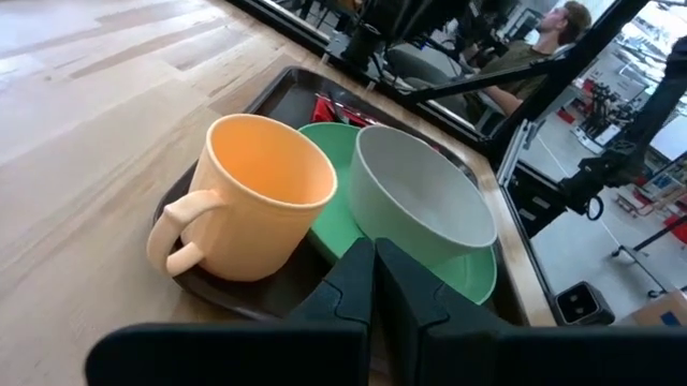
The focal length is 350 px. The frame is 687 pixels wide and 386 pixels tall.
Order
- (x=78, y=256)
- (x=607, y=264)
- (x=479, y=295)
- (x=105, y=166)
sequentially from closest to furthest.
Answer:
(x=78, y=256) < (x=105, y=166) < (x=479, y=295) < (x=607, y=264)

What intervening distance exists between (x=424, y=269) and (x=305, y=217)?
141 millimetres

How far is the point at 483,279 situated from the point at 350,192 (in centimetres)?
15.5

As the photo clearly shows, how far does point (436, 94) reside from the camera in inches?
28.73

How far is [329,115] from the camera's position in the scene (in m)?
0.490

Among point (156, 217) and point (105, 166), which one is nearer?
point (156, 217)

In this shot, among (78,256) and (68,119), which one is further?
(68,119)

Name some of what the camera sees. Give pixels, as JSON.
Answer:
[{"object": "person", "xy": [547, 31]}]

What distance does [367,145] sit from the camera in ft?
1.276

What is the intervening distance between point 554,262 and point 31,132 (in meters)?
2.941

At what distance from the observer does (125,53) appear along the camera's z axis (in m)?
0.383

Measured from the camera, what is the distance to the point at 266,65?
1.803 feet

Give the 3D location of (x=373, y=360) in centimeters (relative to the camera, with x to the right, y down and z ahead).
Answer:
(1.9, 11.7, 24.6)

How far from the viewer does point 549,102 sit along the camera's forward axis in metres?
0.694

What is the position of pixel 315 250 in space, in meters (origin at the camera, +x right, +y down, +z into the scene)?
(-0.027, 0.048, 0.309)

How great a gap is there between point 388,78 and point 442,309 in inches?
29.08

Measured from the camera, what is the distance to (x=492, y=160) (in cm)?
77.7

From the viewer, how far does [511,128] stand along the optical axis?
741mm
